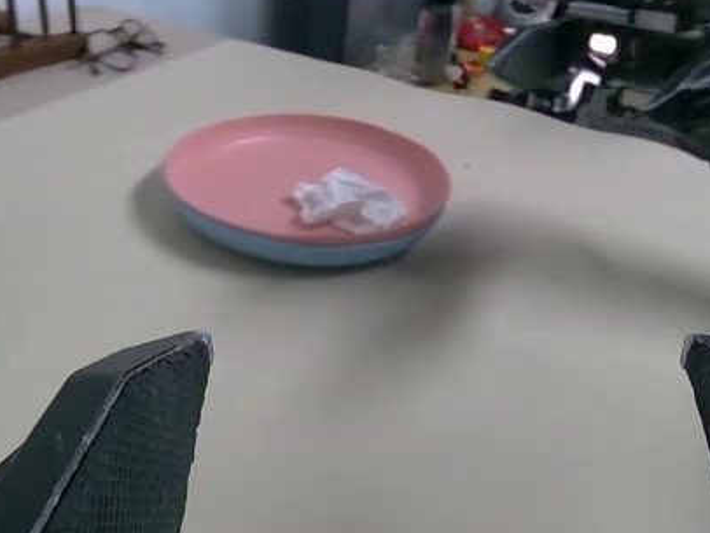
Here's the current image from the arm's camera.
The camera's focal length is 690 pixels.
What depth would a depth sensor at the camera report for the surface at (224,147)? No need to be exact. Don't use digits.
Fifty-one centimetres.
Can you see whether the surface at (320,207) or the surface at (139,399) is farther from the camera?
The surface at (320,207).
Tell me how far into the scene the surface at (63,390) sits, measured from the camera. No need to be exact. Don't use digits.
Eight centimetres.
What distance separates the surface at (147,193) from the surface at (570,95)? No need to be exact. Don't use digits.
Twenty-eight centimetres.
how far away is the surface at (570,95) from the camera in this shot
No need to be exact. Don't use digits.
Thirty-four centimetres.
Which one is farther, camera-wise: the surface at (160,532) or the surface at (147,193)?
The surface at (147,193).
